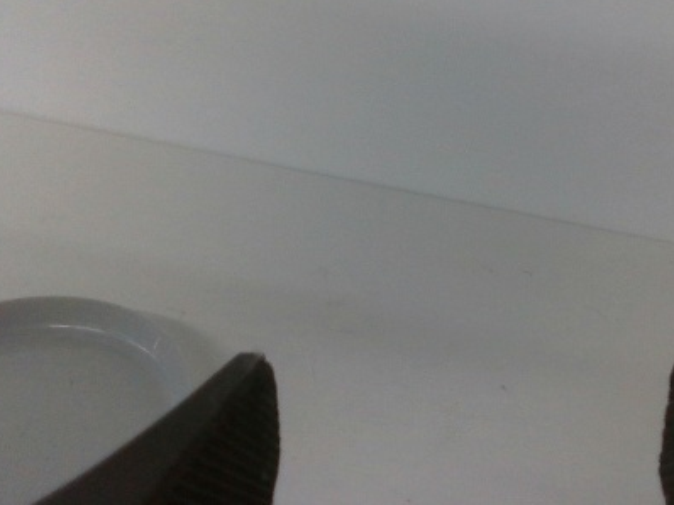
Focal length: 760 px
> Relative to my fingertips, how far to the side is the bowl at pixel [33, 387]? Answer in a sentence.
I need to move sideways to line up with the bowl at pixel [33, 387], and the move is 24.6 centimetres left.
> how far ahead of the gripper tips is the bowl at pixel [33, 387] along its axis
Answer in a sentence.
The gripper's remaining advance to be level with the bowl at pixel [33, 387] is 28.9 centimetres.
